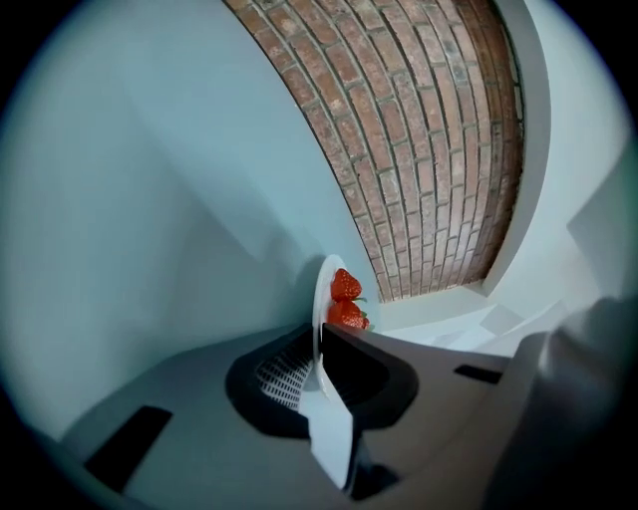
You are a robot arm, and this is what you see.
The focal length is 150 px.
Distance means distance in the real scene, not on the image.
Find the distance between the spot at pixel (335,169) and the spot at pixel (248,161). -> 346 millimetres.
distance camera the spot at pixel (254,162) -> 113 millimetres.
Which is further off, the spot at pixel (335,169) or the spot at pixel (248,161)? -> The spot at pixel (335,169).
What depth would a depth sensor at the camera report for the spot at pixel (393,258)? -> 628 millimetres.
Does the spot at pixel (436,240) lie beyond 760 millimetres of the camera? -> Nope.
